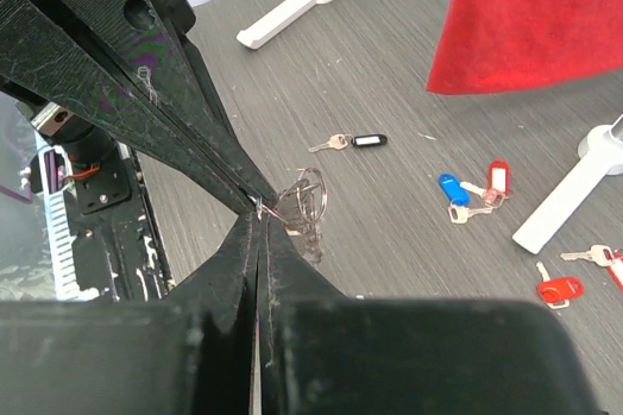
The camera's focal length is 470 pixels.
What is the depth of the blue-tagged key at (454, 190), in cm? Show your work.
Actual span ≈ 4.5 cm
Edge pixels: (444, 174), (464, 205)
Span in the image = √((464 − 444)² + (205 − 174)²) = 37 px
Depth = focal length × actual span / span in the image = 470 × 4.5 / 37 = 57.2 cm
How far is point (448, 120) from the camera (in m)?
0.632
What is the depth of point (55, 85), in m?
0.128
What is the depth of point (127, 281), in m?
0.560
